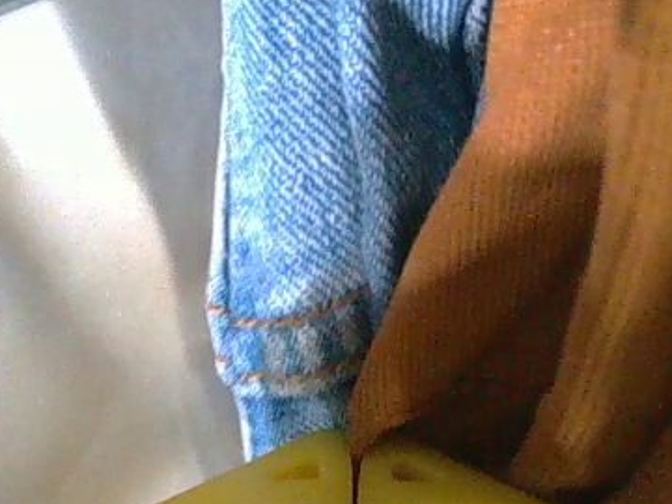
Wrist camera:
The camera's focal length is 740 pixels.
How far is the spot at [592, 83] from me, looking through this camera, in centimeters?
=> About 6.6 centimeters from the camera.
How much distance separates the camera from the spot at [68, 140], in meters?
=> About 0.083 meters from the camera.
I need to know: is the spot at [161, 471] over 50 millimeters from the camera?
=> yes
